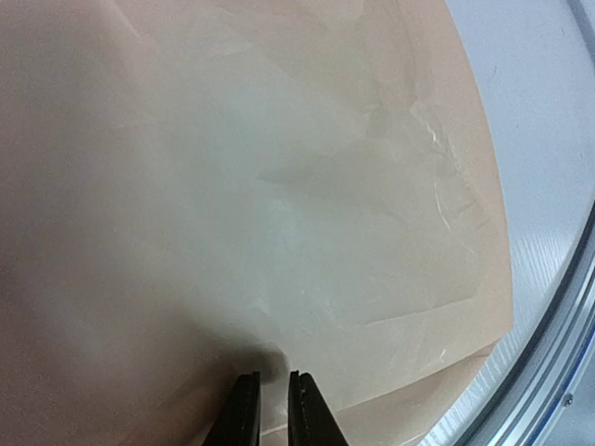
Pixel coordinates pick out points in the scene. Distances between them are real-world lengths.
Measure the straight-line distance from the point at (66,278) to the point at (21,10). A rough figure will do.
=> ~3 in
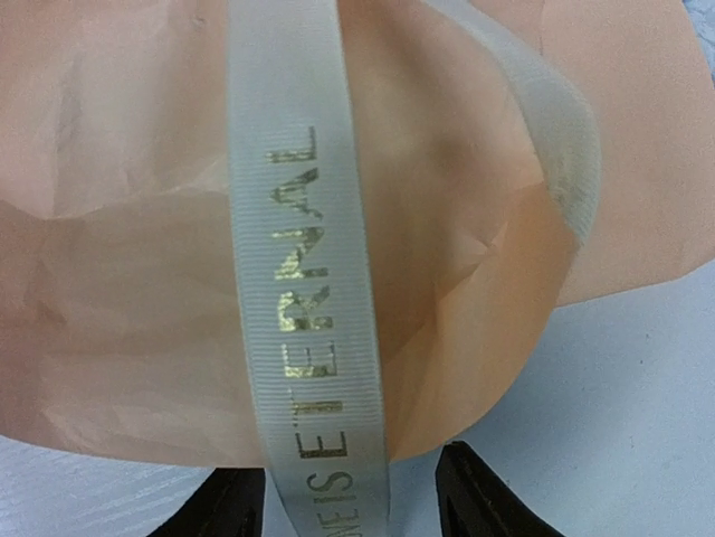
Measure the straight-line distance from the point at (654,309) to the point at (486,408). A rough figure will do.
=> ~4 in
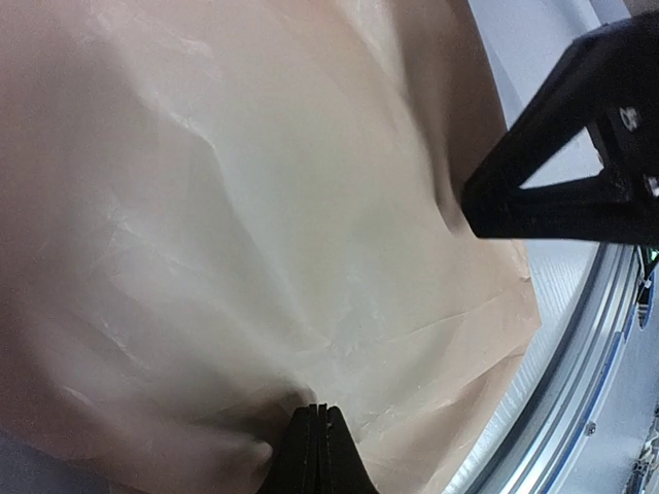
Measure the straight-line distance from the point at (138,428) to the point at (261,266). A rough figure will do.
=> ~2 in
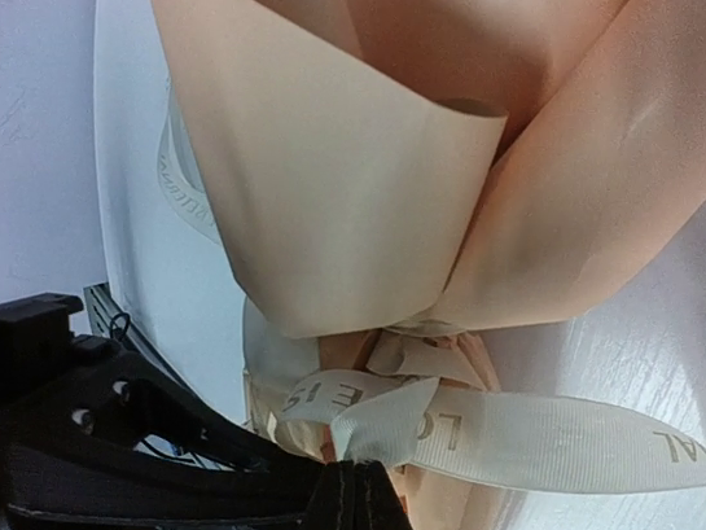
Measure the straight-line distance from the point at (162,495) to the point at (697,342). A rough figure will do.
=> ~6 in
